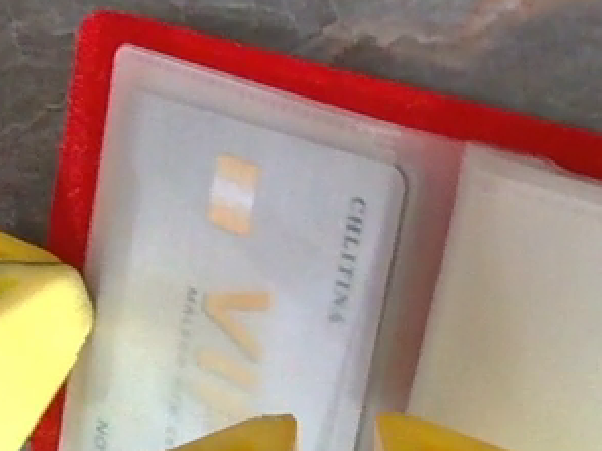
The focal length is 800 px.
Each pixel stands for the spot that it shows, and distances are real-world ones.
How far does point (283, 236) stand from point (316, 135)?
0.051ft

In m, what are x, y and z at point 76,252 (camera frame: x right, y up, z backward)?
(-0.040, -0.005, -0.145)

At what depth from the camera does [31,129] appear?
15.6 centimetres

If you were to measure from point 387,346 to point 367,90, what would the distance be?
0.035 m

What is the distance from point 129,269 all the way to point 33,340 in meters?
0.018

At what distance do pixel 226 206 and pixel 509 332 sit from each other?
4.5 cm

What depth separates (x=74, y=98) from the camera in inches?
5.57

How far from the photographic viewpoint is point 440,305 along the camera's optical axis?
102 millimetres

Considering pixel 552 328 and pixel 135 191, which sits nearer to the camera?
pixel 552 328

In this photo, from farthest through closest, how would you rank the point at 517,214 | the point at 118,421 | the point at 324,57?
the point at 118,421, the point at 324,57, the point at 517,214

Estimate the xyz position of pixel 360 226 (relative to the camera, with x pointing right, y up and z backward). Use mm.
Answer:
(8, 0, -108)

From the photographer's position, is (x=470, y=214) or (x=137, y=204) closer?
(x=470, y=214)

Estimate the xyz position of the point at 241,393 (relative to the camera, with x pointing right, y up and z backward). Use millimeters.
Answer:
(-9, -25, -123)

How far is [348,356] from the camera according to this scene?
0.112 metres

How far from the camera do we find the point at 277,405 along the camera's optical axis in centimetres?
12.0

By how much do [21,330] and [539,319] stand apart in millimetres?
79

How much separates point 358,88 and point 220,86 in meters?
0.022

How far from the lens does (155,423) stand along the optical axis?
0.447ft

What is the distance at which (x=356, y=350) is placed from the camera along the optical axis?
0.364 feet

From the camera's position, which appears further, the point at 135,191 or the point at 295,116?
the point at 135,191

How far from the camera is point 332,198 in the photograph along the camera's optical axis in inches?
4.32

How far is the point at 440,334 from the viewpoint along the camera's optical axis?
0.340ft

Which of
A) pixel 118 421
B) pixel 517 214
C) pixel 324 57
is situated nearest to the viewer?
pixel 517 214
